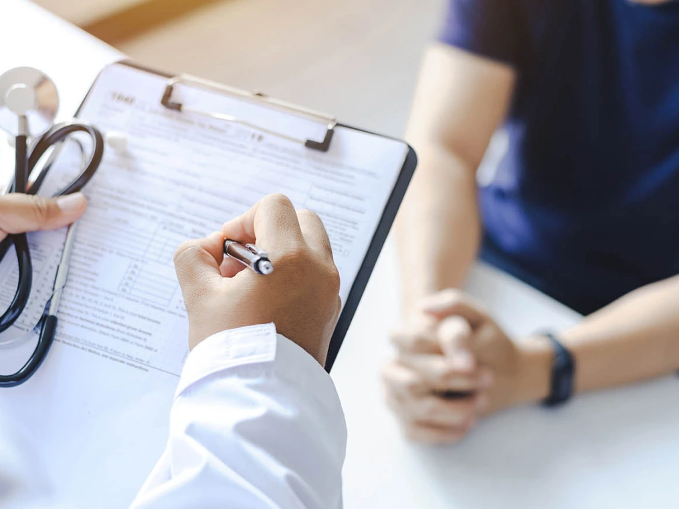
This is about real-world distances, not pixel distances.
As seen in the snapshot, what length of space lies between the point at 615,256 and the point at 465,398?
34cm

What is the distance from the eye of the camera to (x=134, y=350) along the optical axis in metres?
0.47

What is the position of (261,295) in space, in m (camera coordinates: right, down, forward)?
(-0.05, 0.03, 0.41)

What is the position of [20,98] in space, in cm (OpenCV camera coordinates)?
(-31, -15, 58)

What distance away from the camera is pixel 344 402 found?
1.92ft

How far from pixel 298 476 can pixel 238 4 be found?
1709 millimetres

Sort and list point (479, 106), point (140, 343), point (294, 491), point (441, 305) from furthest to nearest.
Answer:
point (479, 106), point (441, 305), point (140, 343), point (294, 491)

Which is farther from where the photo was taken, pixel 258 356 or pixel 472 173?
pixel 472 173

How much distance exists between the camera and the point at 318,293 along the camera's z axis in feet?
1.39

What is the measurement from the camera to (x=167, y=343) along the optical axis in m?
0.47

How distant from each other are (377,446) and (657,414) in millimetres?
268

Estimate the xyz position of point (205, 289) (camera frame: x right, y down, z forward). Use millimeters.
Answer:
(-95, 25, 428)

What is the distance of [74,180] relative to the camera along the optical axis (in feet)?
1.75

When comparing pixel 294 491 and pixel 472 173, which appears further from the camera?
pixel 472 173

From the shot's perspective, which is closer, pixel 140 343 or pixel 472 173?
pixel 140 343

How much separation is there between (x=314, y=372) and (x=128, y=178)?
0.26m

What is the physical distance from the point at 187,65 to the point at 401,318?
1228mm

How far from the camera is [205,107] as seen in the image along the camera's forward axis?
564 mm

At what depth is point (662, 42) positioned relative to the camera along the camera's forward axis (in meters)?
0.68

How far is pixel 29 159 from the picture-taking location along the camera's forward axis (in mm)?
537

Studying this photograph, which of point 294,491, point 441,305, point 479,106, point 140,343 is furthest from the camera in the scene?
point 479,106

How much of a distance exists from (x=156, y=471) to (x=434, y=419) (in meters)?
0.28

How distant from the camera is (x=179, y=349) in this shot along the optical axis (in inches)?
18.5
